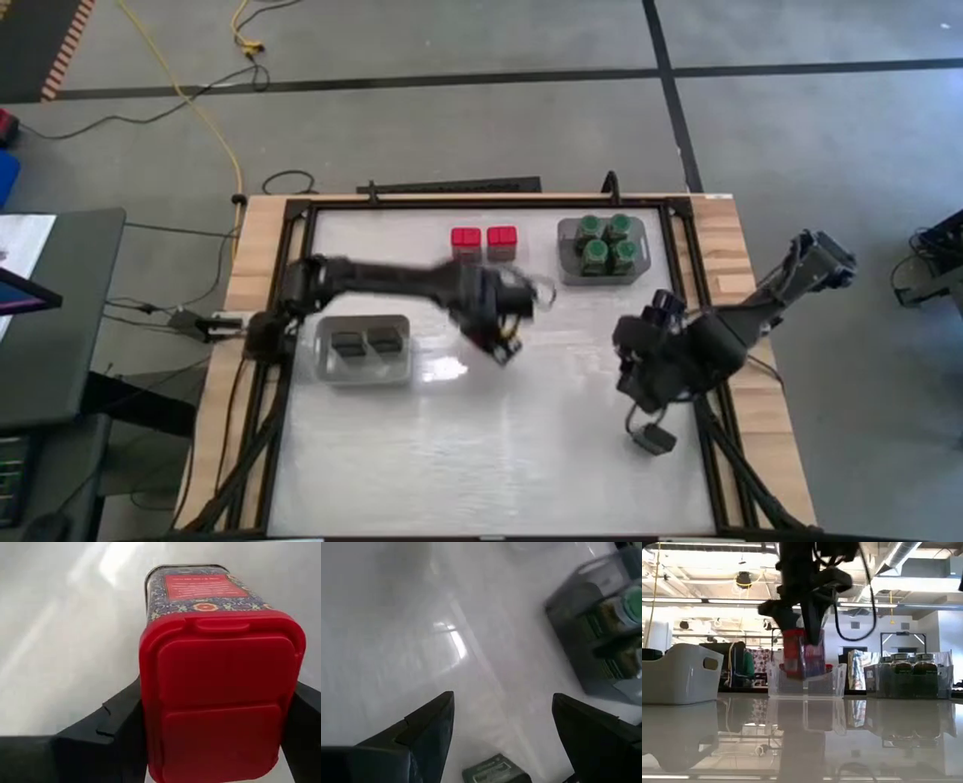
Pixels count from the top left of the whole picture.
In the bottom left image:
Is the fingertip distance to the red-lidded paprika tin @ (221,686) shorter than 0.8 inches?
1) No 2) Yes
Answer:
1)
